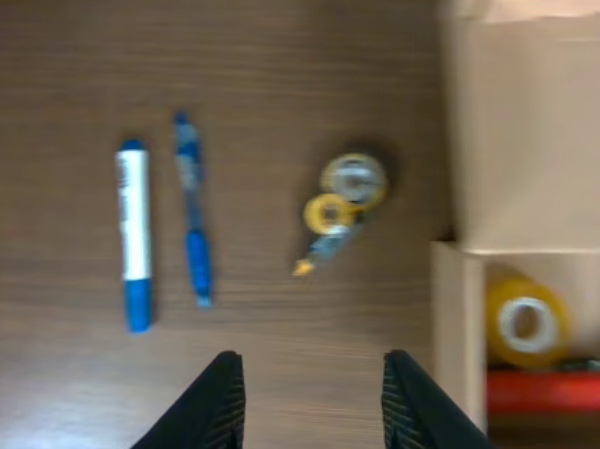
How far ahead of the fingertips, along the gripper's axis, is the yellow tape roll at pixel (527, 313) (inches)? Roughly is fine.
Around 7 inches to go.
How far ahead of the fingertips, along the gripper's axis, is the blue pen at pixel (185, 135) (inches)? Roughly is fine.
Around 10 inches to go.
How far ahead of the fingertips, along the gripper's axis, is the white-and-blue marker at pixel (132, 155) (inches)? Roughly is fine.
Around 10 inches to go.
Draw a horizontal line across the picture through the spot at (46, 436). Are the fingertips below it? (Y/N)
N.
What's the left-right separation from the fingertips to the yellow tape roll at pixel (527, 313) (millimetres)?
Just about 140 millimetres to the right.
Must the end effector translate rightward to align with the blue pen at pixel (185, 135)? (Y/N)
N
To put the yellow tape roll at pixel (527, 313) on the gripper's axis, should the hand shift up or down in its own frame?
You'd move down.
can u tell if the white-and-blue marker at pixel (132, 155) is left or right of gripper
Left.
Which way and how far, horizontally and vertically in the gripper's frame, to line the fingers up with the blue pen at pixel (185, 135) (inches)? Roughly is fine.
It's 4 inches to the left and 1 inch down in the gripper's frame.
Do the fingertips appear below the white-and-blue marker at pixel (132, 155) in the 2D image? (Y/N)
Y.
